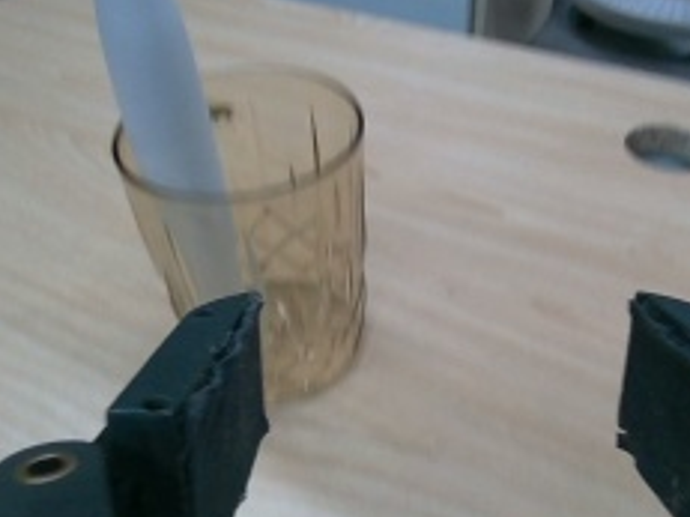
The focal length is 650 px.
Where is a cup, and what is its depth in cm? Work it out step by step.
Position in the image: (285, 112)
Edges: (215, 74), (328, 383)
Apparent size = √((328 - 215)² + (383 - 74)²) = 329 px
Actual size ≈ 12.0 cm
Distance = focal length · actual size / apparent size = 650 · 12.0 / 329 = 23.7 cm
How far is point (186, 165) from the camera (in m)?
0.187
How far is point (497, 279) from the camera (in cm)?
29.4
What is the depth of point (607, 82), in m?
0.426
